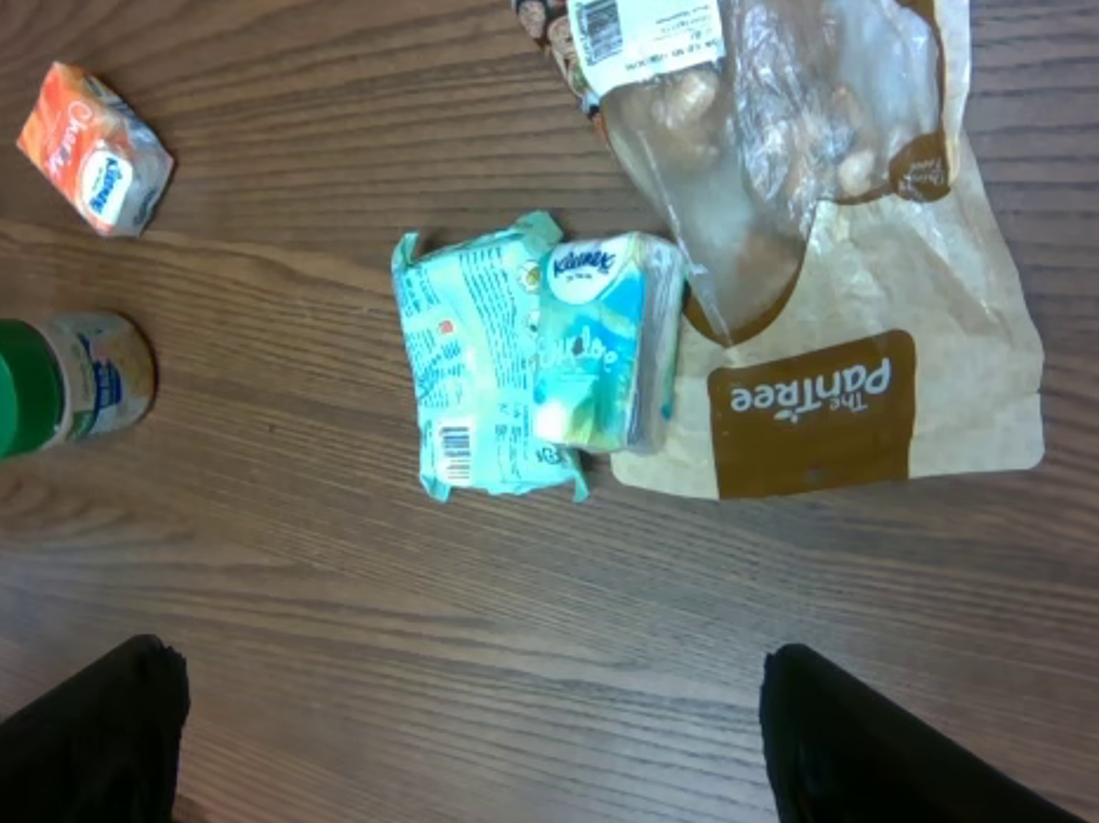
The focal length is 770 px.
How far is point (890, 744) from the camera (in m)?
0.067
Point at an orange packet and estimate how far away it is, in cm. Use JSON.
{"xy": [88, 142], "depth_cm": 37.1}
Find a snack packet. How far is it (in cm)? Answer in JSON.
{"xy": [465, 286], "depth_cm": 30.4}
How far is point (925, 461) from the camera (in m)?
0.278
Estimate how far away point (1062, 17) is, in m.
0.243
